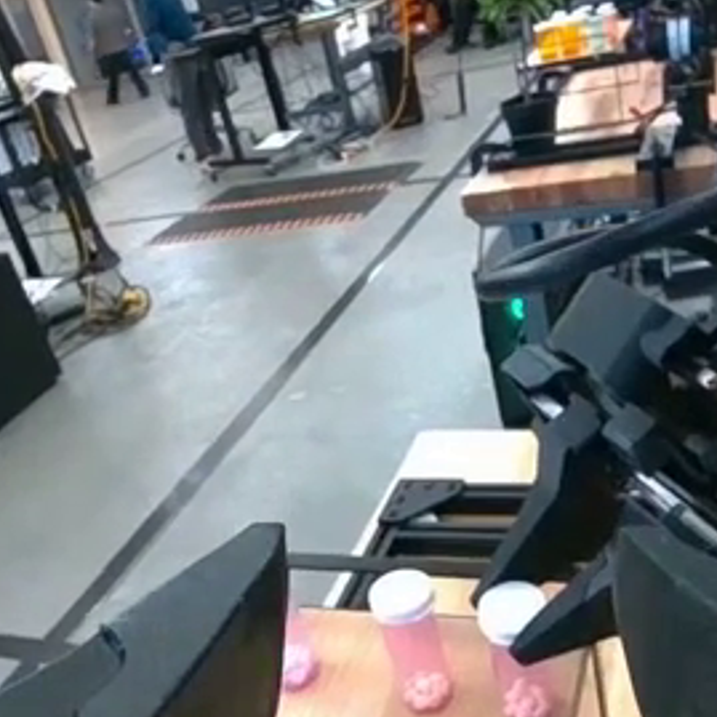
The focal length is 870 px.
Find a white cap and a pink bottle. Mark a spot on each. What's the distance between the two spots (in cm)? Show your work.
White cap: pixel (510, 601), depth ≈ 33.1 cm
Pink bottle: pixel (403, 595), depth ≈ 35.1 cm
Offset in the image plane ≈ 4.1 cm
Depth offset = 35.1 - 33.1 = 2.0 cm
Distance = sqrt(offset in the image plane^2 + depth offset^2) = sqrt(4.1^2 + 2.0^2) = 4.6 cm
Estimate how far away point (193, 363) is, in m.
3.234
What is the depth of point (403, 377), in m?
2.749
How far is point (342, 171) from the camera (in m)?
5.055
